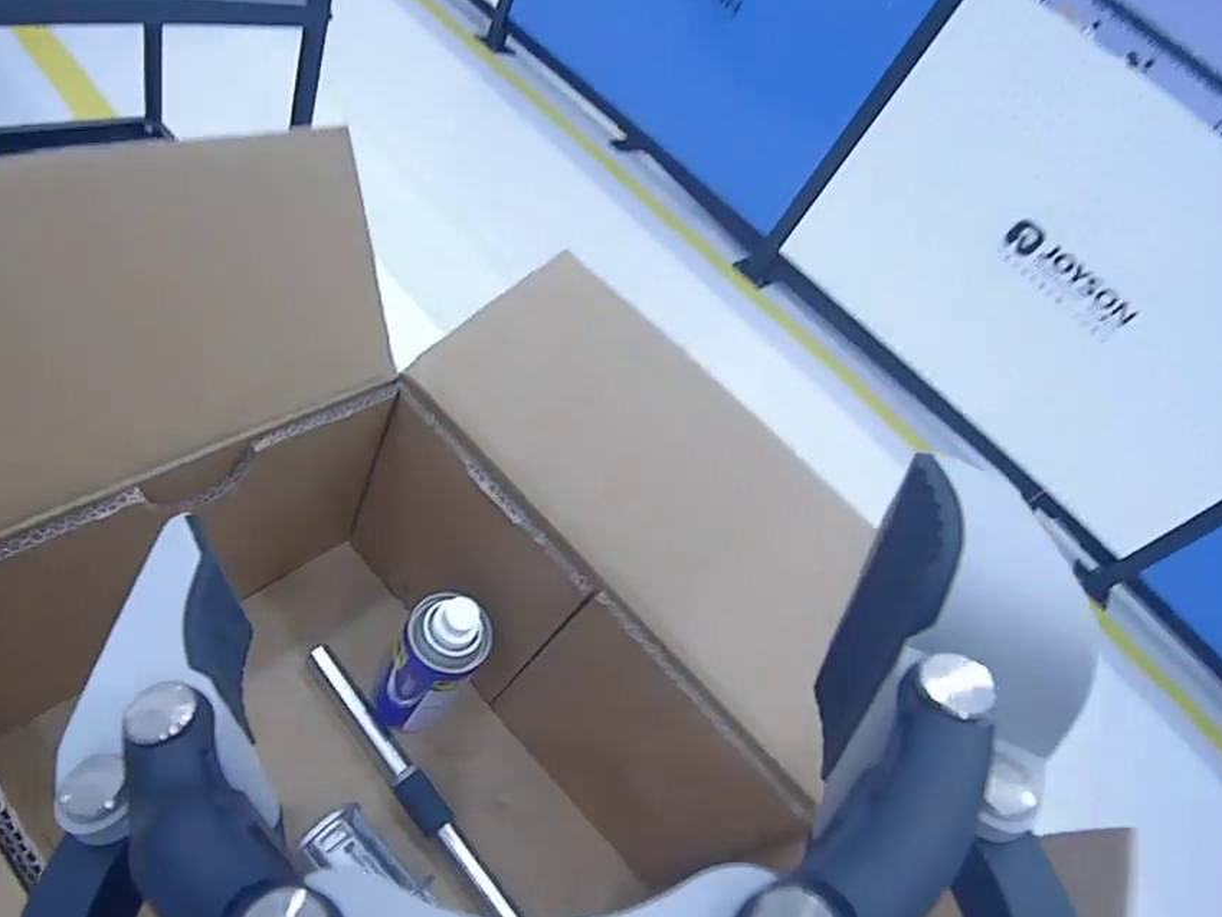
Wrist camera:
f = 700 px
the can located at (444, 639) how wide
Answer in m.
0.036 m
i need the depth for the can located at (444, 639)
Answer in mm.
323 mm
